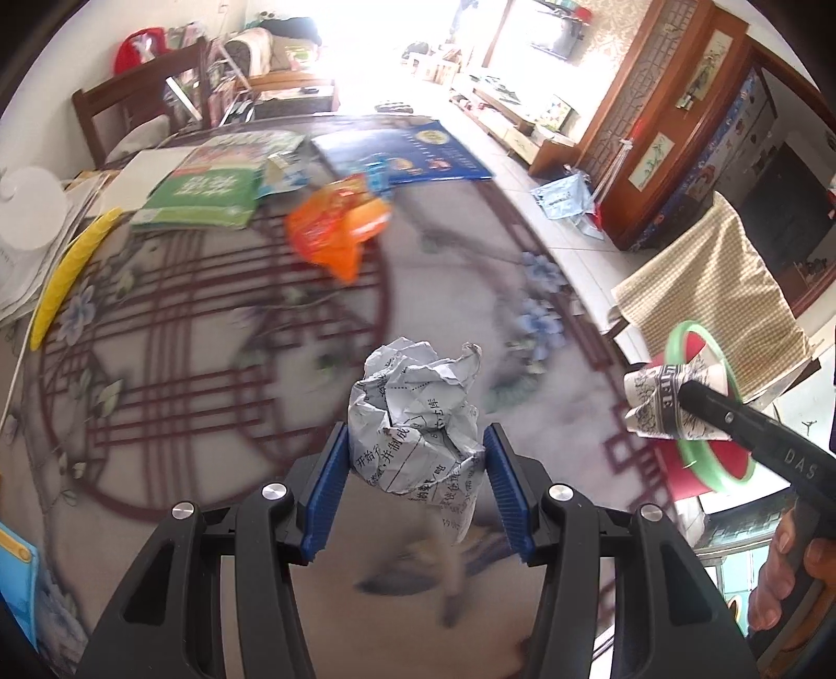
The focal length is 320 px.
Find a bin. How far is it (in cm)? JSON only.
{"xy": [683, 473], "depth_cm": 25.2}
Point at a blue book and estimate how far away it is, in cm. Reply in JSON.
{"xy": [403, 156], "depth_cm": 43.2}
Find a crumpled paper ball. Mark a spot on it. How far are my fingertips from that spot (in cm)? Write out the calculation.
Where the fingertips would meet: at (417, 436), depth ≈ 13.1 cm
Crumpled paper ball: at (415, 413), depth ≈ 11.0 cm
Ahead = object depth - fingertip depth = 11.0 - 13.1 = -2.1 cm
Right of the fingertips ≈ -0.1 cm
Down from the fingertips ≈ -1.4 cm
Total distance = sqrt(ahead^2 + right^2 + down^2) = sqrt((-2.1)^2 + (-0.1)^2 + (-1.4)^2) = 2.5 cm
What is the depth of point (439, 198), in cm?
40.1
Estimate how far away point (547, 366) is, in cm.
30.0
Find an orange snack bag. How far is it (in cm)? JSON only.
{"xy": [336, 230], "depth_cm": 28.3}
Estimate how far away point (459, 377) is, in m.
0.119
